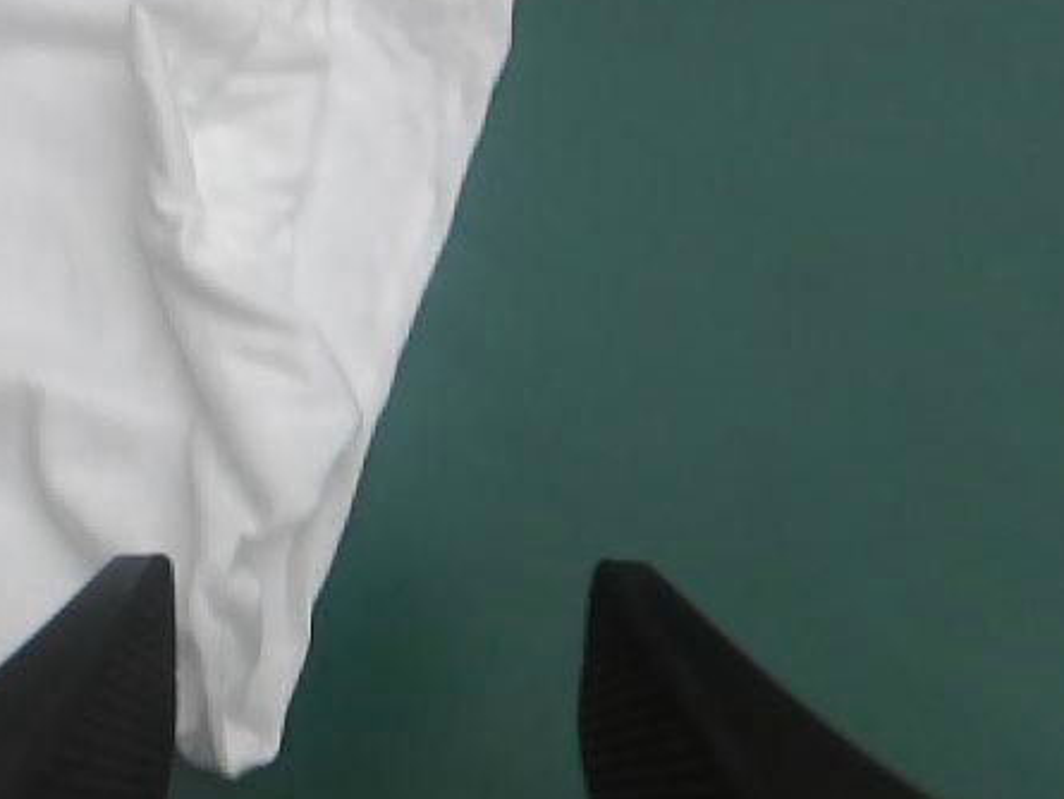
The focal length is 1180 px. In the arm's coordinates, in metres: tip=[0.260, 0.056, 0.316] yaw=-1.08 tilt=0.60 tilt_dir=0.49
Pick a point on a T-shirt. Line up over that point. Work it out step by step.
T-shirt: pixel (39, 137)
Going straight down, the gripper lands at: (360, 626)
Offset right in the picture ≈ -0.104 m
Offset up in the picture ≈ 0.147 m
Picture right, in the arm's axes = (cos(yaw), sin(yaw)) = (cos(-1.08), sin(-1.08)) = (0.471, -0.882)
Picture up, in the arm's axes = (-sin(yaw), cos(yaw)) = (0.882, 0.471)
Move = offset right × picture right + offset up × picture up = -0.104 × (0.471, -0.882) + 0.147 × (0.882, 0.471) = (0.081, 0.161) m
New position = tip + move = (0.260, 0.056) + (0.081, 0.161) = (0.341, 0.217) m
Length of the move = √(0.081² + 0.161²) = 0.180 m
Lined up already (within 0.02 m)? 0.180 ≥ 0.02, so no
